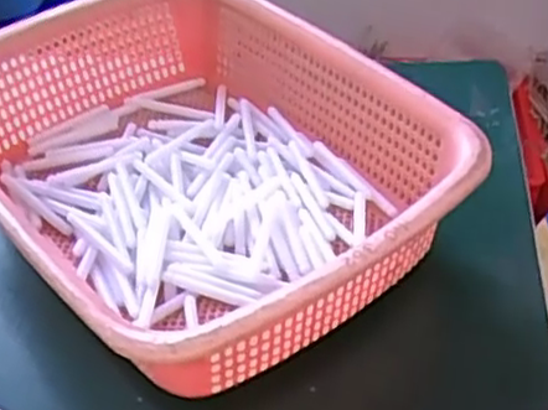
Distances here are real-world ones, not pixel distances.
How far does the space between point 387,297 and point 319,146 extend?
120mm

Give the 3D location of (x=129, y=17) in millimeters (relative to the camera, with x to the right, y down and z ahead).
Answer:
(-95, -123, 536)

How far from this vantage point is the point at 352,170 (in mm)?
487

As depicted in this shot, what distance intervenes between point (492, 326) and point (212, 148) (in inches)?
7.86

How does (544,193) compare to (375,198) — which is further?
(544,193)

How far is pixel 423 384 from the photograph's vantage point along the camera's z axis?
15.84 inches

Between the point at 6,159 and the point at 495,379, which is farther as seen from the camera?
the point at 6,159

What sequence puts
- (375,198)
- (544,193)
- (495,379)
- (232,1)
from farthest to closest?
(544,193), (232,1), (375,198), (495,379)

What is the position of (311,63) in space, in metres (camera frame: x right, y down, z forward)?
(0.023, -0.085, 0.487)

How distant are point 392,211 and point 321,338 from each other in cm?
10.1

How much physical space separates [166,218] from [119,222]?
27 mm

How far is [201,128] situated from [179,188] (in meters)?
0.064

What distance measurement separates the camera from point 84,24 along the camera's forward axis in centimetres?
52.2

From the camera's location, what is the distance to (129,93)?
1.811 feet

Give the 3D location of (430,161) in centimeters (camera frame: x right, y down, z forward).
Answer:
(8.5, -2.3, 43.4)

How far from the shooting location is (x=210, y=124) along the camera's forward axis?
520 millimetres

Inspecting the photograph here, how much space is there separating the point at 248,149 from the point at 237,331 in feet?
0.649

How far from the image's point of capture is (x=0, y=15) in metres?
1.385

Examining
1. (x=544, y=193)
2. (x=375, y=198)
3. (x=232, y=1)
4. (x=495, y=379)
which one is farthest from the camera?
(x=544, y=193)

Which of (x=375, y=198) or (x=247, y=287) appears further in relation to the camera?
(x=375, y=198)

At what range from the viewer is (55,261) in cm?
35.7

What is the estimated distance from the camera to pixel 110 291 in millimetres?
432

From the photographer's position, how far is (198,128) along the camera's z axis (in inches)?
20.57
